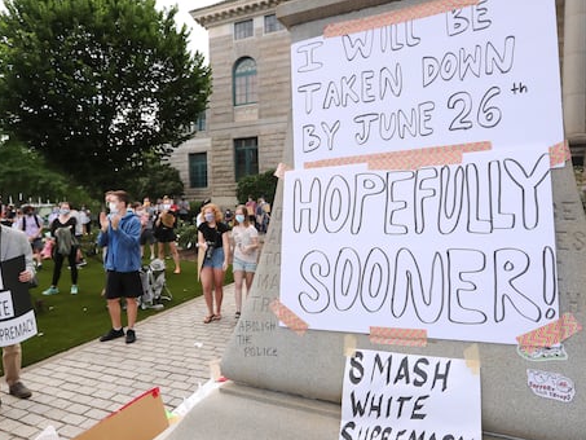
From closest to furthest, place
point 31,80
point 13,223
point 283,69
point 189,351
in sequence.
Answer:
point 189,351 < point 13,223 < point 31,80 < point 283,69

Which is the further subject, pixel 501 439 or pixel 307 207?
pixel 307 207

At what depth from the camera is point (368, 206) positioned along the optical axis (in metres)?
1.40

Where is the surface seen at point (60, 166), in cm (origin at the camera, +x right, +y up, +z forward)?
(-1142, 262, 2006)

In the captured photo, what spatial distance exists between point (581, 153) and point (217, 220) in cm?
1750

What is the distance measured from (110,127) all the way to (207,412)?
66.2 ft

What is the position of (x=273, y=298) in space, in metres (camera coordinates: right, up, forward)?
(-0.07, -0.31, 1.54)

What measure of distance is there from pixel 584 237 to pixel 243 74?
2841cm

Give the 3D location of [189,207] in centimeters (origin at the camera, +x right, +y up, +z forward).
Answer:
(-652, 76, 2537)

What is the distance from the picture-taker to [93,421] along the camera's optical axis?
11.8 ft

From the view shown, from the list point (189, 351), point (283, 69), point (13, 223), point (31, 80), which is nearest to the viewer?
point (189, 351)

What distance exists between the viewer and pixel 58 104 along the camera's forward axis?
17589 mm

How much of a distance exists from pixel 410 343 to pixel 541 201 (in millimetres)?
596

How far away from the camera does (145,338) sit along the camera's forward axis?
5.96m

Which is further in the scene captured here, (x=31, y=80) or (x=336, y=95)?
(x=31, y=80)

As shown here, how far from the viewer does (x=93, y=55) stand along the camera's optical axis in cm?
1781

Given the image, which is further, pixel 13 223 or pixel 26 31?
pixel 26 31

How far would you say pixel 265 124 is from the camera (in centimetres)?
2636

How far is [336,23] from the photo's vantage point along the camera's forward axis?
4.97ft

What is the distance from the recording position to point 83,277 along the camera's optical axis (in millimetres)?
10580

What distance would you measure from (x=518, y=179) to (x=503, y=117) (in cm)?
21

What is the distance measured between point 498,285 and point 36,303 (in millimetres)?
8318

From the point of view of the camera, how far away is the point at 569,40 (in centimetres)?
1737
